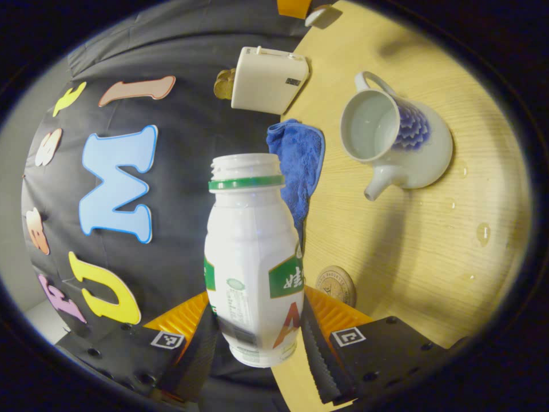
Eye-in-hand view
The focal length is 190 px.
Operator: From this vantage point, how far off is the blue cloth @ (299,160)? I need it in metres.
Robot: 0.377 metres
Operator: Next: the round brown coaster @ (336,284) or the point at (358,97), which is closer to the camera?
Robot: the point at (358,97)
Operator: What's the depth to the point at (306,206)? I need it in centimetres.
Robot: 36.3 centimetres
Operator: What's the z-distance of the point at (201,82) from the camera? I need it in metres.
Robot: 0.406 metres
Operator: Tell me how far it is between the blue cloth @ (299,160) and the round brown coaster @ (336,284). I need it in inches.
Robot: 11.2 inches
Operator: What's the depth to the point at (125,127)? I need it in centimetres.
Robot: 35.3 centimetres
